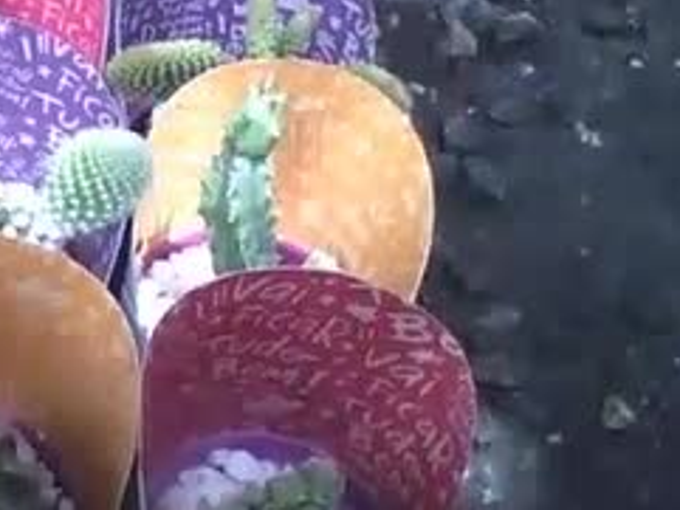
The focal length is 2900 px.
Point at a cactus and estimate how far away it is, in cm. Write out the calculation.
Position in the image: (244, 187)
Opposite edges: (232, 271), (260, 85)
Size in the image = sqrt((260 - 232)^2 + (271 - 85)^2) = 188 px
Physical size ≈ 4.7 cm
Depth = focal length * physical size / size in the image = 2900 * 4.7 / 188 = 72.5 cm
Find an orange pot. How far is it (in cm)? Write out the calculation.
Position in the image: (314, 167)
Opposite edges: (153, 119), (433, 209)
Size in the image = sqrt((433 - 153)^2 + (209 - 119)^2) = 294 px
Physical size ≈ 7.7 cm
Depth = focal length * physical size / size in the image = 2900 * 7.7 / 294 = 76.0 cm
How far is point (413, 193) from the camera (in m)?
0.75
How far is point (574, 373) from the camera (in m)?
0.94
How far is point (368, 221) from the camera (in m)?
0.76
